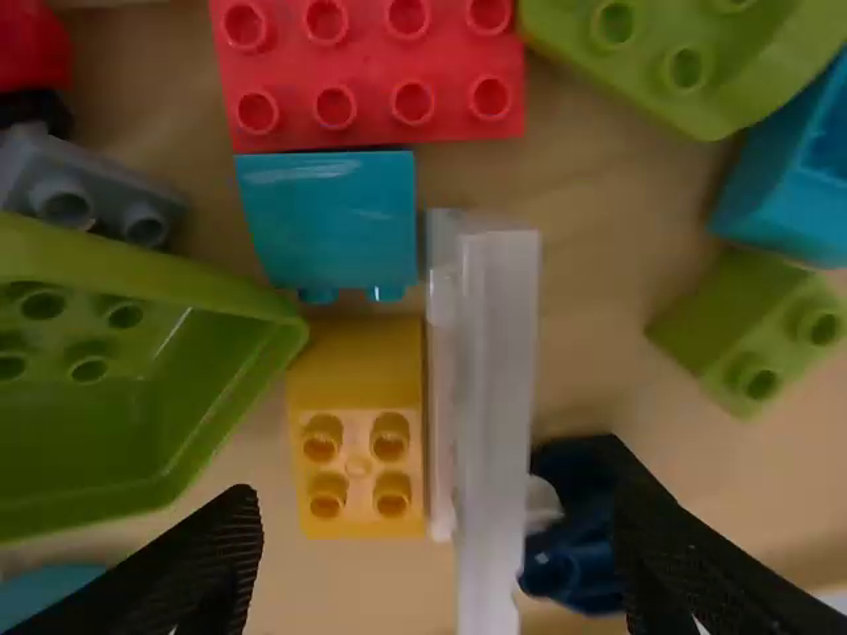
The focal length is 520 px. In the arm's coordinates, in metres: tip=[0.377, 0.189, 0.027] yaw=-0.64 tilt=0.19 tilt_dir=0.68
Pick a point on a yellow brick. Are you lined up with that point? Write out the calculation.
Yellow brick: pixel (357, 430)
Going straight down, the gripper lands at: (431, 438)
Gap right in the image: about -0.017 m
Gap up in the image: about 0.002 m
Image right, in the arm's axes = (cos(yaw), sin(yaw)) = (cos(-0.64), sin(-0.64)) = (0.802, -0.597)
Image up, in the arm's axes = (-sin(yaw), cos(yaw)) = (0.597, 0.802)
Move = gap right * image right + gap up * image up = -0.017 * (0.802, -0.597) + 0.002 * (0.597, 0.802) = (-0.012, 0.012) m
Goal = tip + move = (0.377, 0.189) + (-0.012, 0.012) = (0.365, 0.201) m
Distance to move = sqrt((-0.012)^2 + 0.012^2) = 0.017 m
Lined up (within 0.02 m)? 0.017 < 0.02, so yes
